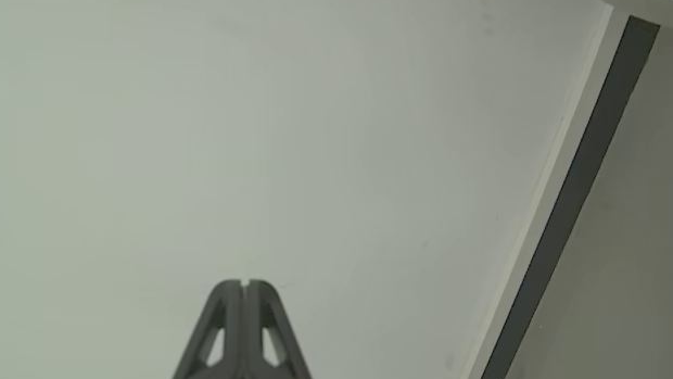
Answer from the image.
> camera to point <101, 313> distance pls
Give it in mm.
about 663 millimetres
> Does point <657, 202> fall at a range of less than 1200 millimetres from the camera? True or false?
true
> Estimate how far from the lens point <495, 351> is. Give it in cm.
about 81.3 centimetres
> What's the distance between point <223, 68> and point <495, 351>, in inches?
about 22.4 inches
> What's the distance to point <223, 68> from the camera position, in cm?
about 58.1 centimetres
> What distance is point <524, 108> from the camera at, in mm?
about 675 millimetres
